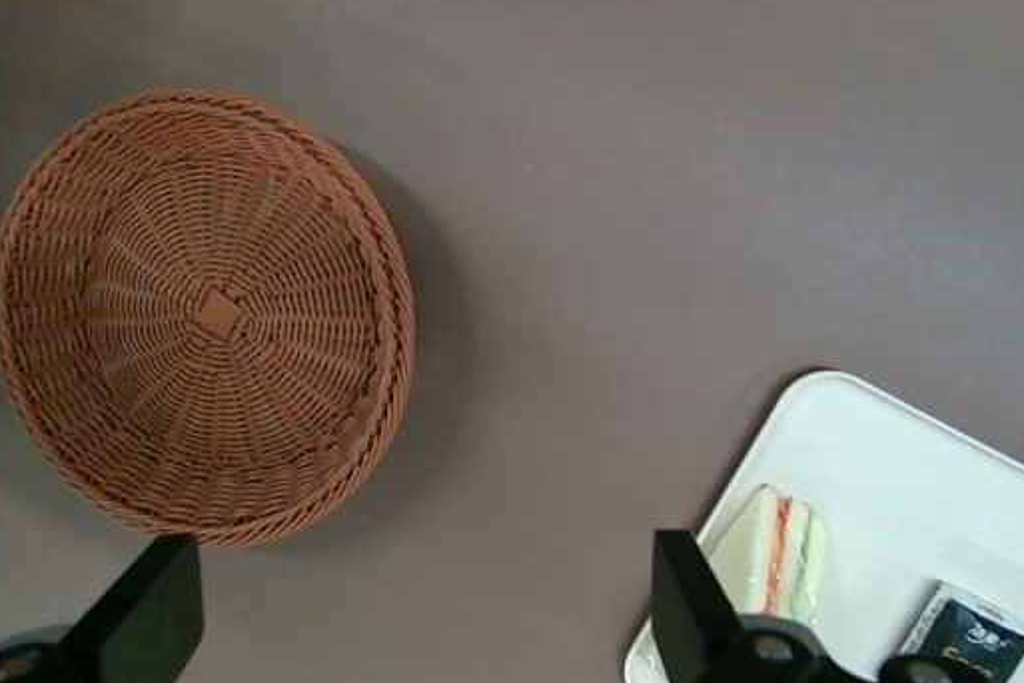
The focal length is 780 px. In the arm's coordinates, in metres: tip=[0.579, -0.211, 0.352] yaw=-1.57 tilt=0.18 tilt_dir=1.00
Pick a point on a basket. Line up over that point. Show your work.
Basket: pixel (202, 316)
Going straight down, the gripper lands at: (587, 330)
Error right in the picture: about -0.261 m
Error up in the picture: about 0.010 m
Picture right, in the arm's axes = (cos(yaw), sin(yaw)) = (cos(-1.57), sin(-1.57)) = (0.001, -1.000)
Picture up, in the arm's axes = (-sin(yaw), cos(yaw)) = (1.000, 0.001)
Move = error right * picture right + error up * picture up = -0.261 * (0.001, -1.000) + 0.010 * (1.000, 0.001) = (0.010, 0.261) m
New position = tip + move = (0.579, -0.211) + (0.010, 0.261) = (0.589, 0.050) m
Distance to move = sqrt(0.010^2 + 0.261^2) = 0.261 m
Lined up before moving (within 0.02 m)? 0.261 >= 0.02, so no
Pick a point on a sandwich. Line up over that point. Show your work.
Sandwich: pixel (775, 552)
Going straight down, the gripper lands at: (587, 330)
Error right in the picture: about 0.118 m
Error up in the picture: about -0.136 m
Picture right, in the arm's axes = (cos(yaw), sin(yaw)) = (cos(-1.57), sin(-1.57)) = (0.001, -1.000)
Picture up, in the arm's axes = (-sin(yaw), cos(yaw)) = (1.000, 0.001)
Move = error right * picture right + error up * picture up = 0.118 * (0.001, -1.000) + (-0.136) * (1.000, 0.001) = (-0.136, -0.118) m
New position = tip + move = (0.579, -0.211) + (-0.136, -0.118) = (0.443, -0.329) m
Distance to move = sqrt((-0.136)^2 + (-0.118)^2) = 0.180 m
Lined up before moving (within 0.02 m)? 0.180 >= 0.02, so no
